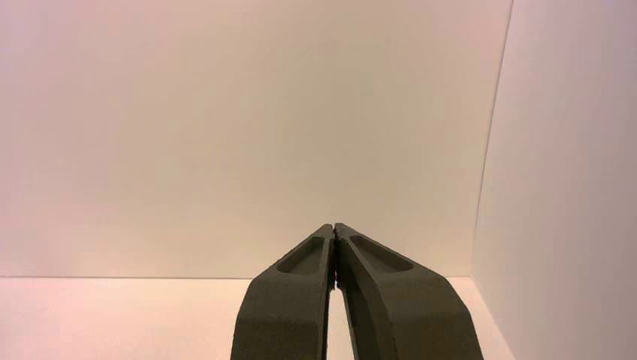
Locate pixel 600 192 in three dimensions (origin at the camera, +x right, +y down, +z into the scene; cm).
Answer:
(29.9, 1.5, 33.4)

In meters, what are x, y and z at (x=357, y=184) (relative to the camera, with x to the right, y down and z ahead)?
(0.067, 0.010, 0.535)

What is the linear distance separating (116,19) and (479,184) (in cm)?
61.4

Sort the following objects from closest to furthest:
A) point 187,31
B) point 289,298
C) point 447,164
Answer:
point 289,298
point 187,31
point 447,164

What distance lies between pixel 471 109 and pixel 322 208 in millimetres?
284

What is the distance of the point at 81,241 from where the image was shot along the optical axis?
0.593 metres

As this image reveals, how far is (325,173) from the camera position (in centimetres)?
53.0

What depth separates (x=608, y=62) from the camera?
0.320m

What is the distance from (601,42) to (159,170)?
608mm

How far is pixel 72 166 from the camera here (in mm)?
537

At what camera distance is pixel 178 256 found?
59.9 centimetres

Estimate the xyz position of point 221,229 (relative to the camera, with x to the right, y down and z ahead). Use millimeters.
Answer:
(-172, 92, 574)

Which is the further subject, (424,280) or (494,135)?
(494,135)

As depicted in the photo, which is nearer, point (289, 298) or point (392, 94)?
point (289, 298)

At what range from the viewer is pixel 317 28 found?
452mm

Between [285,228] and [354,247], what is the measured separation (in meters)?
0.469

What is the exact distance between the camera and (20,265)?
0.615 meters

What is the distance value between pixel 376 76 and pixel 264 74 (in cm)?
16.7

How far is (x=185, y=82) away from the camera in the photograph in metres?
0.482

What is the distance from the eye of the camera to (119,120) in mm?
506

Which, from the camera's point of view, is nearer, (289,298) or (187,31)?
(289,298)

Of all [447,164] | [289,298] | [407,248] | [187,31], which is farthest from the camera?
[407,248]

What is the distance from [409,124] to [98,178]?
1.728 feet
